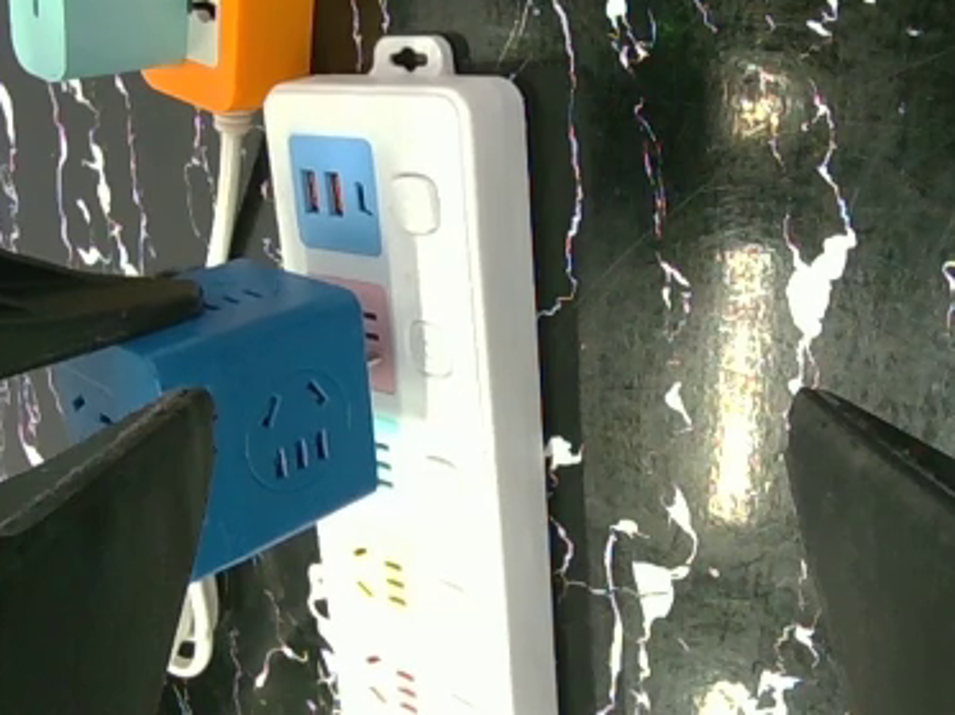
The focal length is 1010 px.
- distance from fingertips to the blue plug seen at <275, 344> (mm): 108
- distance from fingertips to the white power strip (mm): 132
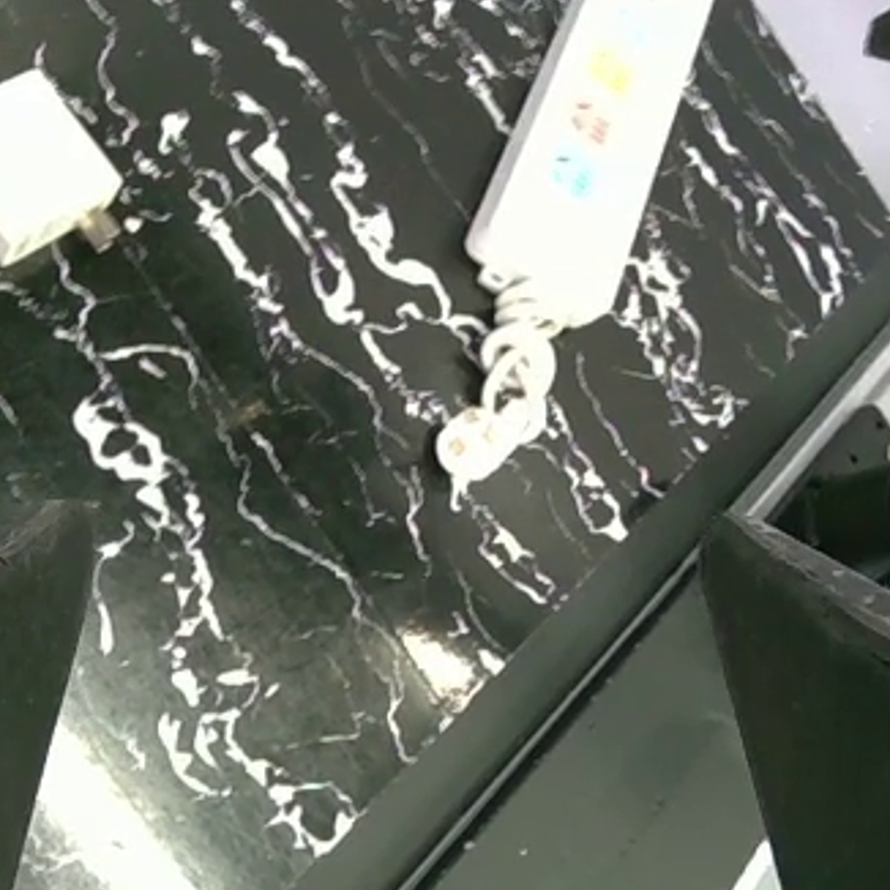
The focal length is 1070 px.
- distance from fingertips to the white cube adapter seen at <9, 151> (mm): 321
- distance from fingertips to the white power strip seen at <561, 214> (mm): 424
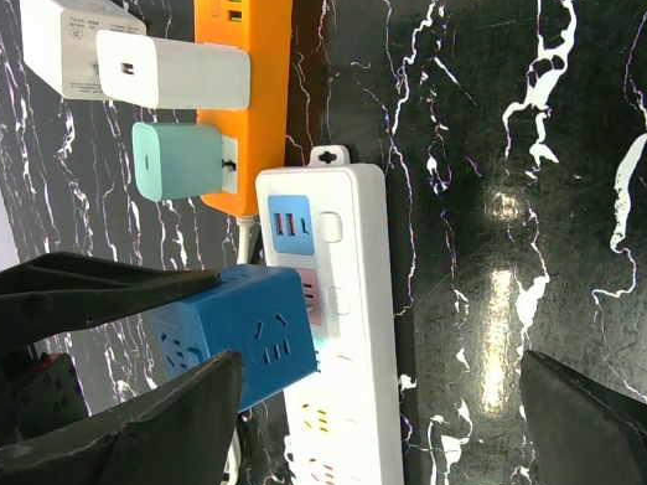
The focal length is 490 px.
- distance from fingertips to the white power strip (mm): 133
